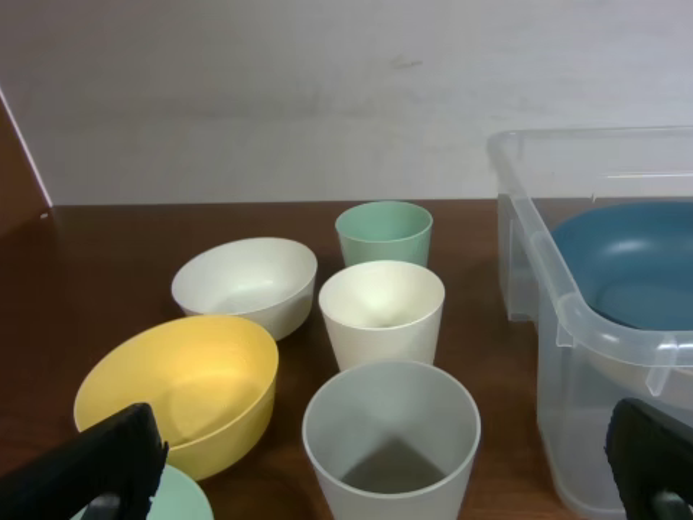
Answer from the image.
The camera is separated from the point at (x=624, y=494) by 86 mm.
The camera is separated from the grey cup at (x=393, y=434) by 257 mm.
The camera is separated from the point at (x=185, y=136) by 640 mm.
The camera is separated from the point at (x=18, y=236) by 648 mm.
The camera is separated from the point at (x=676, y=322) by 325 mm.
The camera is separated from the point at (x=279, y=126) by 611 mm.
